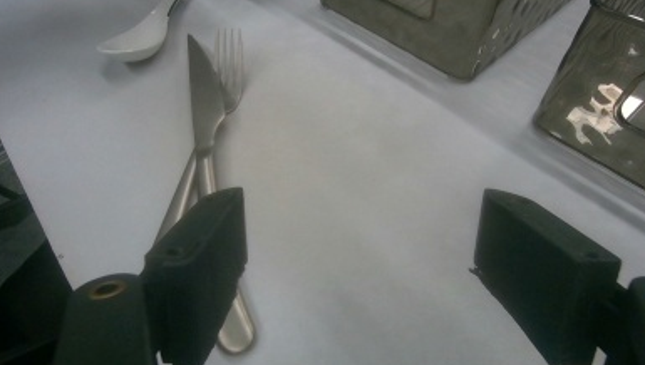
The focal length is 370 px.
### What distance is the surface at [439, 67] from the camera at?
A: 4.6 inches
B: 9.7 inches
B

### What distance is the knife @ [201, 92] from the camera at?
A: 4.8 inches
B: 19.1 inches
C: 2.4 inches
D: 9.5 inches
D

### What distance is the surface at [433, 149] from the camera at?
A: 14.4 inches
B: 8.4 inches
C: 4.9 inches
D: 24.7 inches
B

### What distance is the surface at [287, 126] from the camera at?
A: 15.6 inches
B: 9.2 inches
B

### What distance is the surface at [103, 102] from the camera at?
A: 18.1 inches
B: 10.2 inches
B

